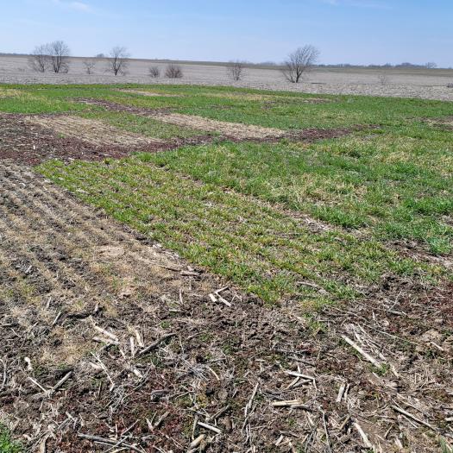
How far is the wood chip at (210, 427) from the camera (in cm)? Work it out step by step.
Endpoints: (197, 422), (221, 432)
True size ≈ 24.4 cm
Size in the image = sqrt((221 - 197)^2 + (432 - 422)^2) = 26 px
Focal length ≈ 390 px
Depth = focal length * true size / size in the image = 390 * 24.4 / 26 = 366.0 cm
